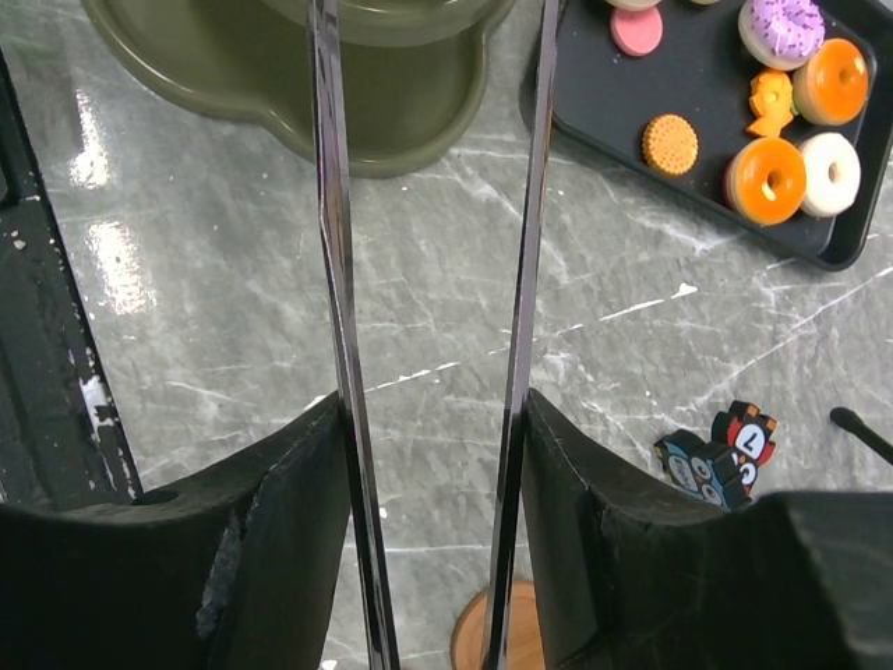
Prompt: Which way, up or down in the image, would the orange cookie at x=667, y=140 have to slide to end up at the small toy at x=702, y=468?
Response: down

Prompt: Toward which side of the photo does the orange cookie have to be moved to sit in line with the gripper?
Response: left

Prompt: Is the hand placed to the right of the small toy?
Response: no

